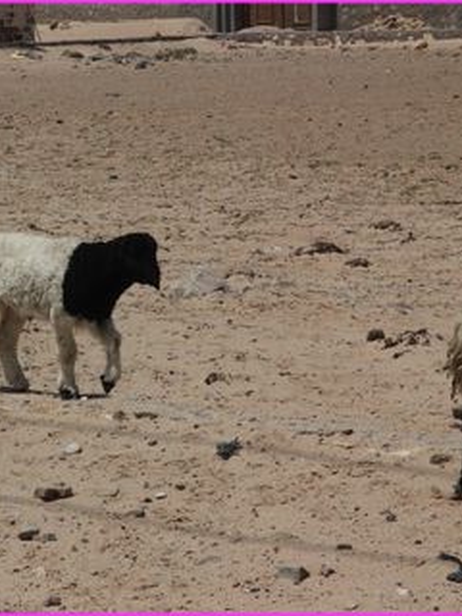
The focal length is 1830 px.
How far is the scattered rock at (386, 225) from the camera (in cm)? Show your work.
Endpoints: (370, 225), (403, 228)
Physical size ≈ 27.9 cm
Apparent size = √((403 - 370)² + (228 - 225)²) = 33 px
Depth = focal length · physical size / apparent size = 1830 · 27.9 / 33 = 1547.2 cm
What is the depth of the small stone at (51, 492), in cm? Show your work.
Endpoints: (33, 496), (73, 490)
Physical size ≈ 17.3 cm
Apparent size = √((73 - 33)² + (496 - 490)²) = 40 px
Depth = focal length · physical size / apparent size = 1830 · 17.3 / 40 = 791.5 cm
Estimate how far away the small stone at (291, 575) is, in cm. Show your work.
Endpoints: (277, 574), (309, 574)
Physical size ≈ 12.5 cm
Apparent size = 309 - 277 = 32 px
Depth = focal length · physical size / apparent size = 1830 · 12.5 / 32 = 714.8 cm
